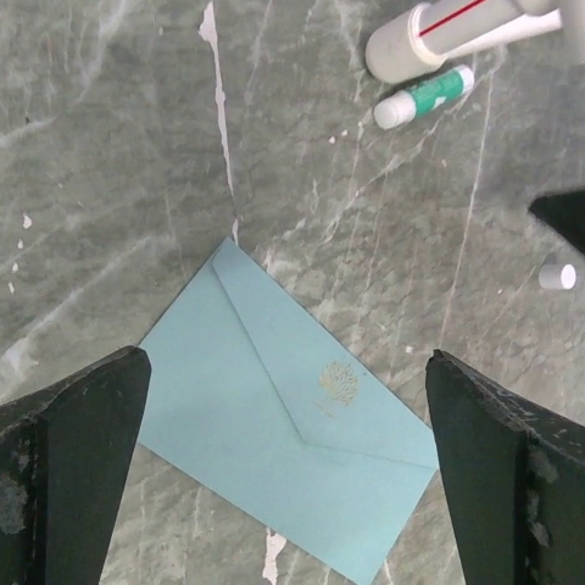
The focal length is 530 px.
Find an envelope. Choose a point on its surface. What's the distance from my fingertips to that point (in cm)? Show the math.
Where the fingertips would meet: at (285, 357), depth ≈ 14.9 cm
Envelope: at (274, 419), depth ≈ 30.2 cm
Forward = object depth - fingertip depth = 30.2 - 14.9 = 15.3 cm
Right of the fingertips ≈ -1.2 cm
Down from the fingertips ≈ 5.4 cm
Total distance = sqrt(forward^2 + right^2 + down^2) = sqrt(15.3^2 + (-1.2)^2 + 5.4^2) = 16.3 cm
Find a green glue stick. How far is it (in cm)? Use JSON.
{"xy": [417, 100], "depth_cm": 32.6}
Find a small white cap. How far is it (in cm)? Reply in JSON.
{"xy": [557, 274], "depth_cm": 41.2}
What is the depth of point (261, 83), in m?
0.292
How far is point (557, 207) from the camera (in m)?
0.327
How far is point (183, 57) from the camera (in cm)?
26.9
